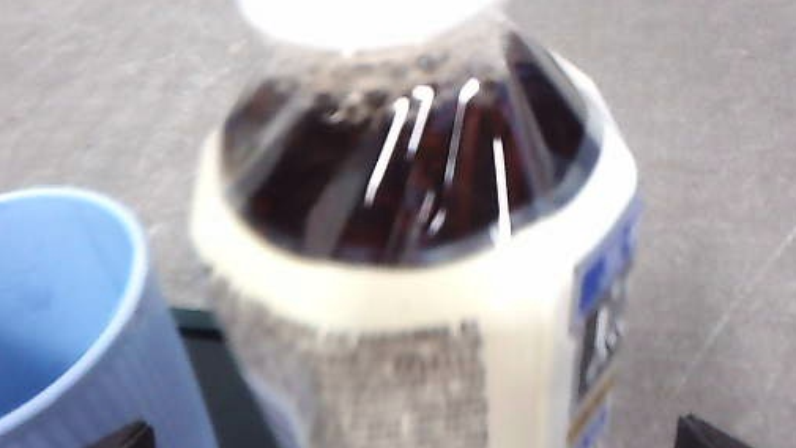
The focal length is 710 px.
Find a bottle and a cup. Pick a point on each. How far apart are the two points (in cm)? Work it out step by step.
Bottle: at (413, 210), depth ~ 7.8 cm
Cup: at (40, 343), depth ~ 21.9 cm
Offset across the image ~ 11.8 cm
Depth offset = 21.9 - 7.8 = 14.1 cm
Distance = sqrt(offset across the image**2 + depth offset**2) = sqrt(11.8**2 + 14.1**2) = 18.4 cm
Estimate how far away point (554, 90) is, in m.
0.09
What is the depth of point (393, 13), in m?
0.08
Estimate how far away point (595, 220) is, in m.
0.09
